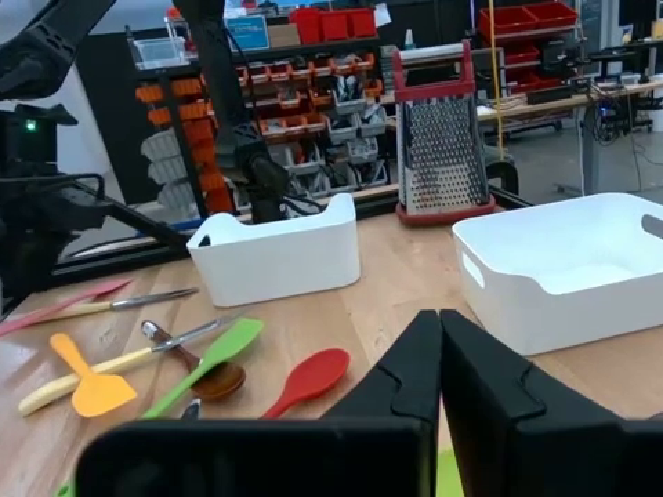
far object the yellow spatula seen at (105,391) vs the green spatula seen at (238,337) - The green spatula.
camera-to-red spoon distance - 0.37 m.
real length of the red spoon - 0.07 m.
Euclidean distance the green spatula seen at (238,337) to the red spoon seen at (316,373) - 0.11 m.
